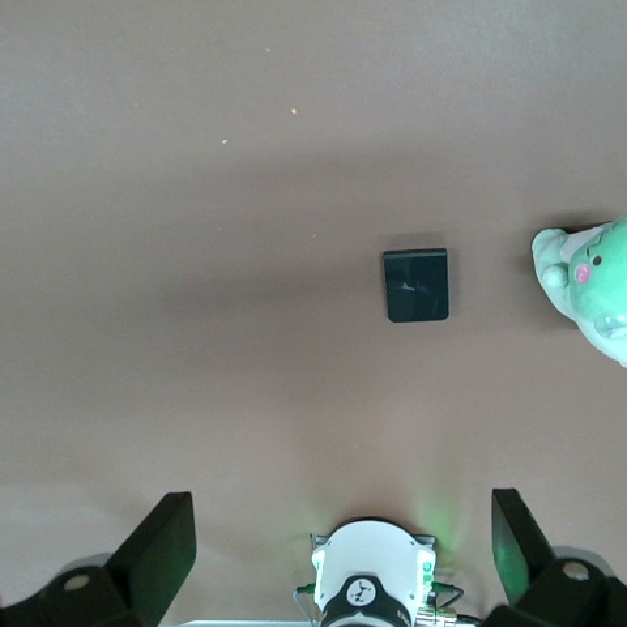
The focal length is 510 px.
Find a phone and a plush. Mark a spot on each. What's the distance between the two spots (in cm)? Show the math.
Phone: pixel (417, 284), depth: about 57.3 cm
Plush: pixel (626, 289), depth: about 39.6 cm
Difference in the image plane: about 15.1 cm
Depth difference = 57.3 - 39.6 = 17.7 cm
Straight-line distance = sqrt(difference in the image plane^2 + depth difference^2) = sqrt(15.1^2 + 17.7^2) = 23.3 cm
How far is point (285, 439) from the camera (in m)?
0.70
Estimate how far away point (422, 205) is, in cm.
55.3
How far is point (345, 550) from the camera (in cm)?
72.2
